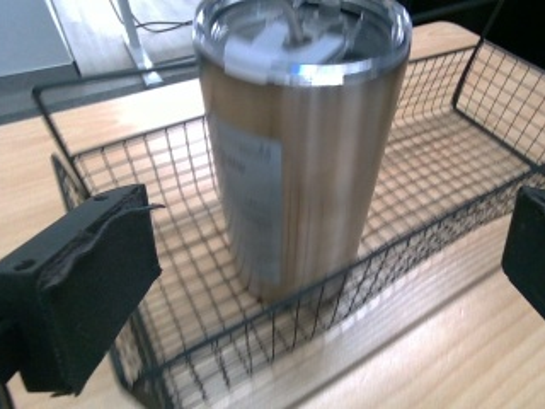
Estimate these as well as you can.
<question>Guess how far the steel tumbler at [307, 137] is from the lens.</question>
<answer>Estimated at 137 mm.</answer>
<question>Is distance camera to the surface at [447, 89] smaller than 270 mm?</question>
<answer>No.</answer>
<question>Guess how far the surface at [453, 144] is from the lens.</question>
<answer>Looks like 351 mm.</answer>
<question>Distance of the surface at [106, 55] from the lens?</question>
<answer>The depth is 1750 mm.</answer>
